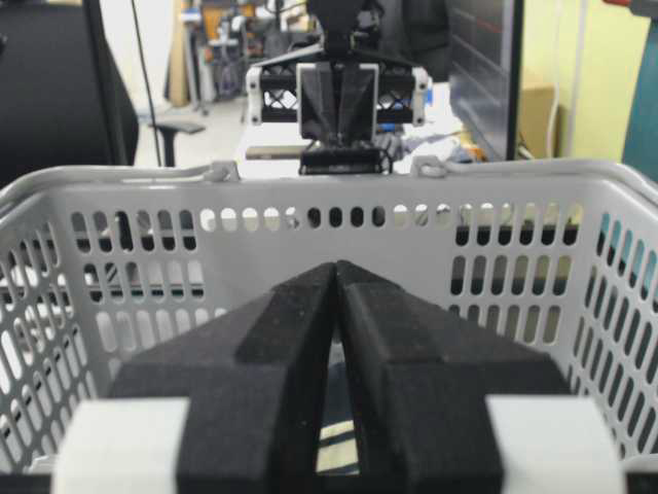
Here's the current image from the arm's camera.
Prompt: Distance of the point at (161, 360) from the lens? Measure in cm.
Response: ~8.6 cm

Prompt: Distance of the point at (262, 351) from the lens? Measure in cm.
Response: ~9.1 cm

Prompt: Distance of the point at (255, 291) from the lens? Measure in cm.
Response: ~49.9 cm

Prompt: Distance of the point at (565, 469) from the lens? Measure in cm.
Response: ~7.2 cm

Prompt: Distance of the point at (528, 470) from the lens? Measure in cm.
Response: ~7.6 cm

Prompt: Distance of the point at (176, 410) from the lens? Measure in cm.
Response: ~7.9 cm

